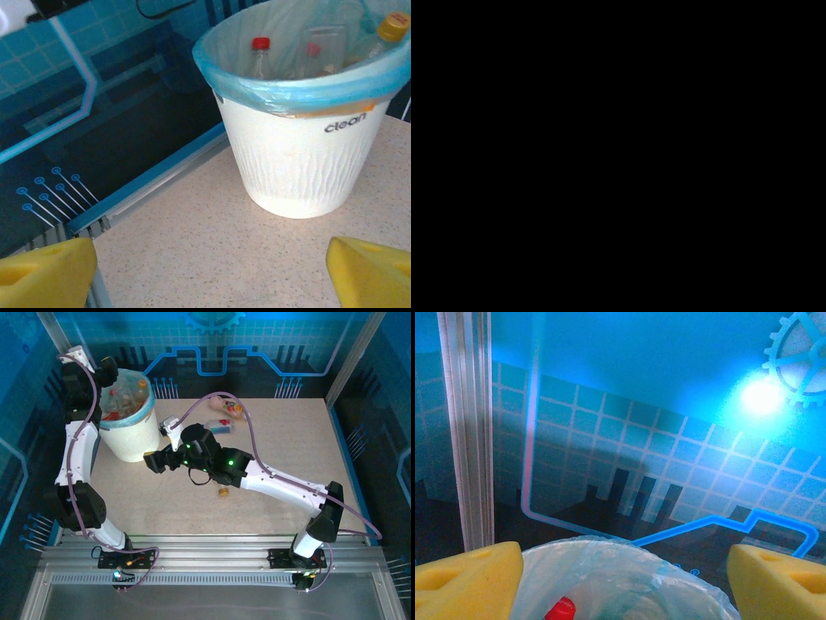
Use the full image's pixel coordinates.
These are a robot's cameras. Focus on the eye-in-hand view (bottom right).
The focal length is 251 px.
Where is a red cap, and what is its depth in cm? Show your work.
Pixel: (561, 609)
Edges: (551, 608), (575, 608)
Apparent size = 575 - 551 = 24 px
Actual size: about 2.6 cm
Depth = focal length * actual size / apparent size = 251 * 2.6 / 24 = 27.2 cm
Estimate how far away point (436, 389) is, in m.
0.296
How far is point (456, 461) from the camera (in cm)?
36.5
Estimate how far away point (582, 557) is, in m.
0.246
